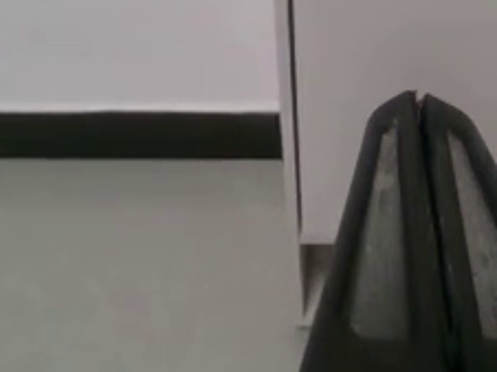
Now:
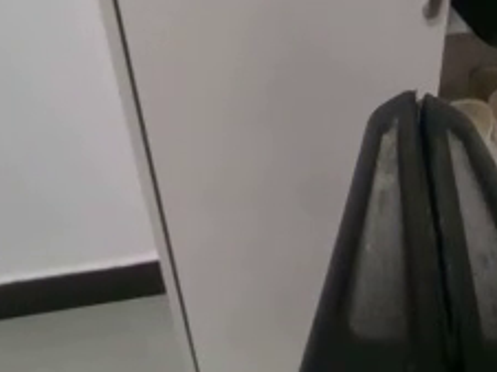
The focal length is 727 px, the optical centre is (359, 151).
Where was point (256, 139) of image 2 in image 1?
out of view
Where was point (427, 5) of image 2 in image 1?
out of view
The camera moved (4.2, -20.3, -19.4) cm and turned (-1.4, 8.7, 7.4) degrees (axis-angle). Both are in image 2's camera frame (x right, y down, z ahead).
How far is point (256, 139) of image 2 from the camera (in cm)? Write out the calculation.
Same point in image 1: out of view, so can't triangulate
Depth ≈ 58.1 cm
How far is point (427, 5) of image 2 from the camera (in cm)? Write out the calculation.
Same point in image 1: out of view, so can't triangulate
Depth ≈ 53.8 cm
